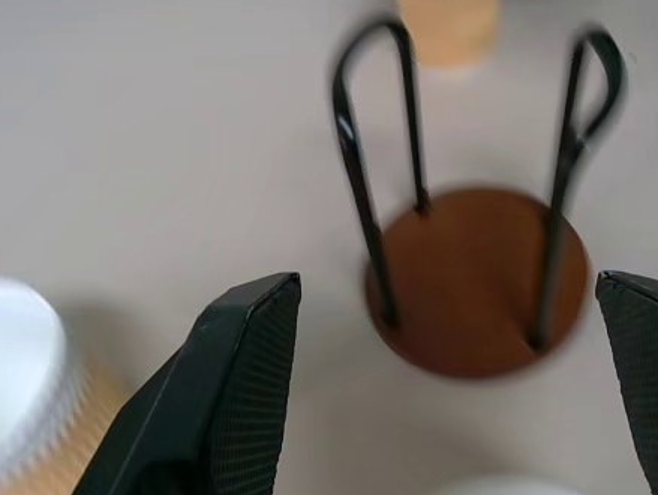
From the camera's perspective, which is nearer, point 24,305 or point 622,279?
point 622,279

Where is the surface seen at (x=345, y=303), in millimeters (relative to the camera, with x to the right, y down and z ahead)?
(8, 27, 285)

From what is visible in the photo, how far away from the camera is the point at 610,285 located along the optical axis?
3.83 inches

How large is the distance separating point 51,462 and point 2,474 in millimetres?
16

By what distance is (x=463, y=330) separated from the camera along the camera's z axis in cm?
25.8

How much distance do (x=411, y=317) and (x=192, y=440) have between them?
0.213 metres

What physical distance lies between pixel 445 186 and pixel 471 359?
0.099 metres

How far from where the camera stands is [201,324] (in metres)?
0.078

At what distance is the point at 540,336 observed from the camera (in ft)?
0.793

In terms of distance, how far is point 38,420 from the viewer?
197mm

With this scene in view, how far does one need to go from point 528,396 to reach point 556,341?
2.7 centimetres

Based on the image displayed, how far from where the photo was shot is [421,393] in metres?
0.251

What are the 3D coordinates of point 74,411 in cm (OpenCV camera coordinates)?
(-8.6, 5.6, 20.7)

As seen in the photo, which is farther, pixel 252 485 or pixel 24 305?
pixel 24 305

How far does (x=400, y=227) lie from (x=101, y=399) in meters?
0.155

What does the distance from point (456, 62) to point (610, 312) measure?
0.959 ft

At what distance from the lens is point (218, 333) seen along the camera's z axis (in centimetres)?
7.6

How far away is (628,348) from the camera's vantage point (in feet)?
0.293

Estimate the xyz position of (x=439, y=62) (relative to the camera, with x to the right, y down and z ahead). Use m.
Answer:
(0.069, -0.115, 0.362)

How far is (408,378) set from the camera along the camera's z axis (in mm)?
256
